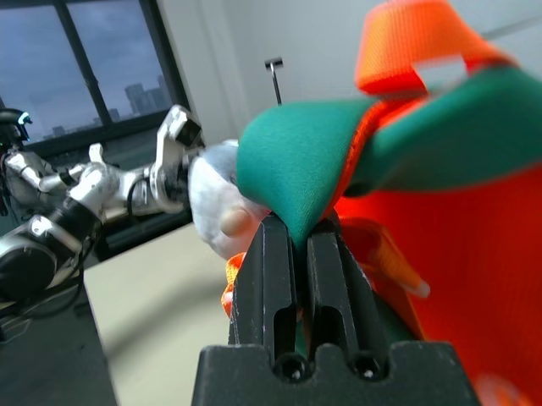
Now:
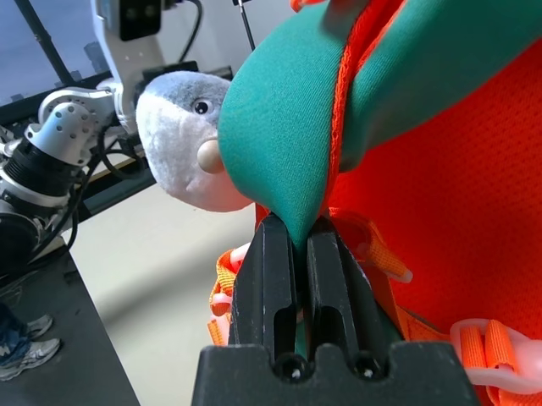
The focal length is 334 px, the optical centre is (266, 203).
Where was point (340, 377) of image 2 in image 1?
on the gripper
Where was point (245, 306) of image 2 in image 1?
on the gripper
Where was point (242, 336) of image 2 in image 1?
on the gripper
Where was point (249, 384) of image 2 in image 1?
on the gripper
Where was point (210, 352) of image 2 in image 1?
on the gripper
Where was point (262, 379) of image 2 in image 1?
on the gripper
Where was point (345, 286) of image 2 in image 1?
on the gripper
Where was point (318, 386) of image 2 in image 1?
on the gripper
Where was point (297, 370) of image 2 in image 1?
on the gripper
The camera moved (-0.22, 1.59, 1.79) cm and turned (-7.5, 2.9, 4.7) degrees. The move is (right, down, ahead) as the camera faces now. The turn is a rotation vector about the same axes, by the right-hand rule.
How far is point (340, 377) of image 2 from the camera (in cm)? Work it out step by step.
In image 1: it moves with the camera, so can't triangulate
Estimated depth ≈ 6.2 cm
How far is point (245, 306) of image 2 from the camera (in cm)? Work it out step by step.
In image 1: it moves with the camera, so can't triangulate
Estimated depth ≈ 8.7 cm
